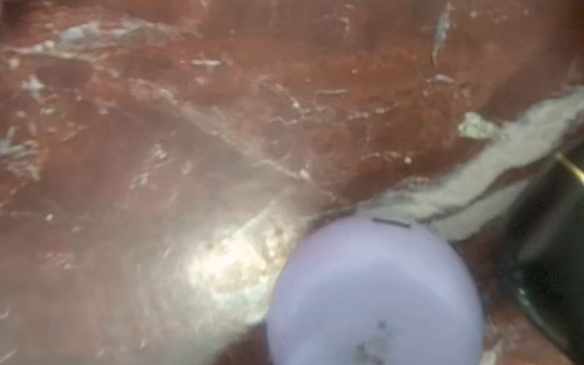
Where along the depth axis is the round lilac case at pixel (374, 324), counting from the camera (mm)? That's 90 mm.
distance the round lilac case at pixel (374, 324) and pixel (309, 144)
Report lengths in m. My estimate is 0.041 m.
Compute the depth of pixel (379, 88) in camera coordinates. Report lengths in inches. About 3.7 in.
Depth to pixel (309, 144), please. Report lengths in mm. Roughly 103 mm.
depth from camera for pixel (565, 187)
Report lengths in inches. Pixel (565, 187) sits about 2.9 in away.
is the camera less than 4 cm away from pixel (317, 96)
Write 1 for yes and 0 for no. 0
